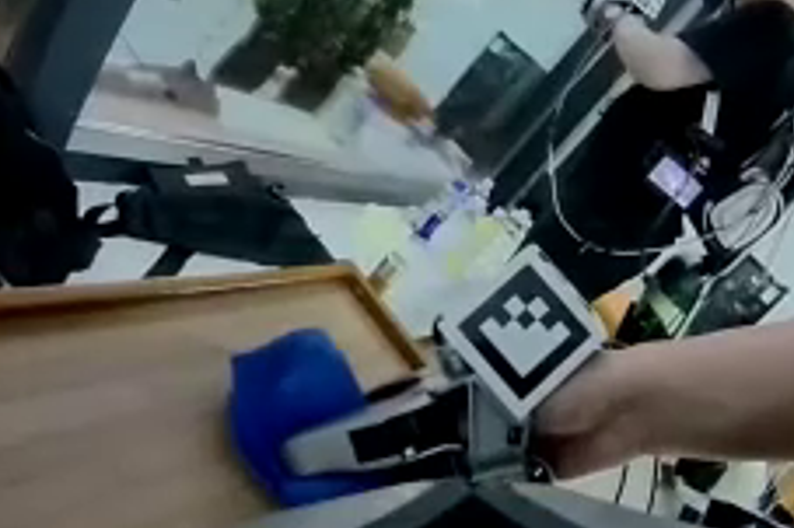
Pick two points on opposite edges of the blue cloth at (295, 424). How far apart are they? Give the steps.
Actual size ≈ 8.1 cm
Opposite edges: (238, 449), (363, 395)
Apparent size = √((363 − 238)² + (449 − 395)²) = 136 px
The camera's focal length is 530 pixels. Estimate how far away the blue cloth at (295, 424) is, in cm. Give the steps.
Distance = focal length × actual size / apparent size = 530 × 8.1 / 136 = 31.6 cm
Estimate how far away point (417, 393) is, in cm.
28.3
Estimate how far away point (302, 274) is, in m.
0.449
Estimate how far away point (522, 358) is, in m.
0.261
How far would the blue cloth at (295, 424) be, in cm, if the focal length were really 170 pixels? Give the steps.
Distance = focal length × actual size / apparent size = 170 × 8.1 / 136 = 10.1 cm
